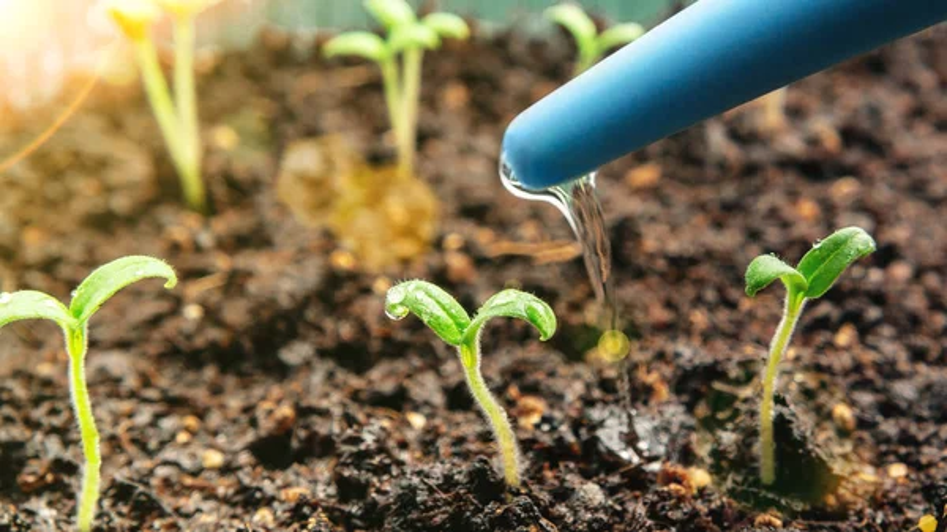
Query: Determine the length of the thin green stalk at (188, 111). In millimetres, please.
Result: Tip to tip, the thin green stalk at (188, 111) measures about 51 millimetres.
Query: How far away from the viewer does the young sprout at (797, 297) sit, in millimetres?
Result: By my estimate, the young sprout at (797, 297) is 261 millimetres from the camera.
Query: Quick question, how long is the young sprout at (797, 297), in millimetres?
Result: Judging from the image, the young sprout at (797, 297) is about 45 millimetres long.
